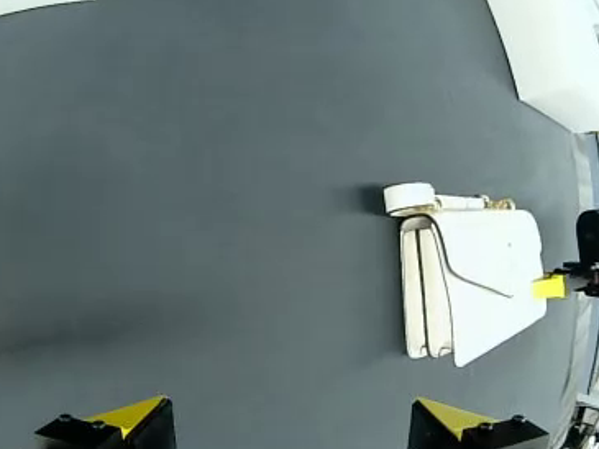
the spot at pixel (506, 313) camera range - 31.6 centimeters
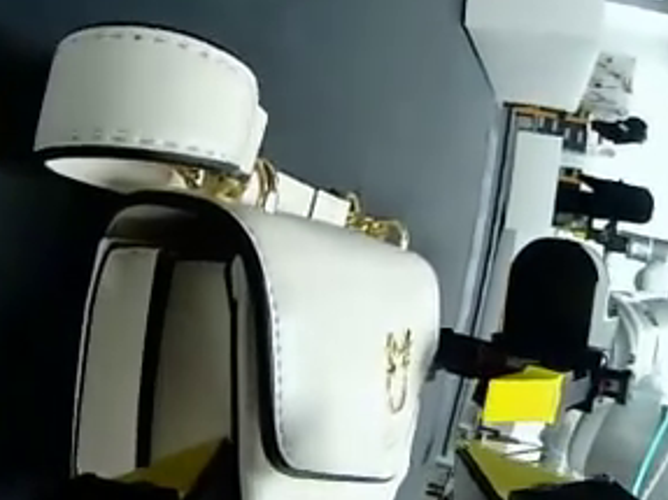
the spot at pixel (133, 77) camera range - 6.8 centimeters
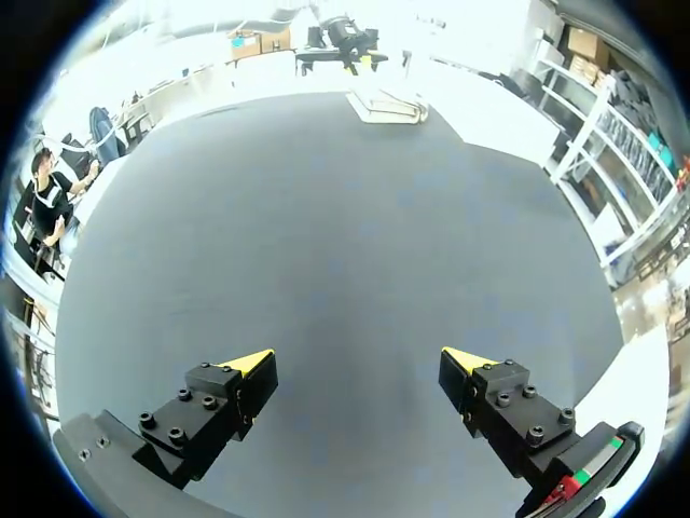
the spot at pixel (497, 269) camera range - 27.0 centimeters
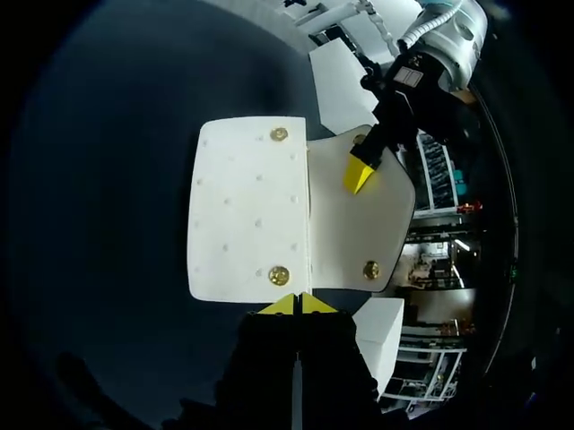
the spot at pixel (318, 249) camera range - 22.3 centimeters
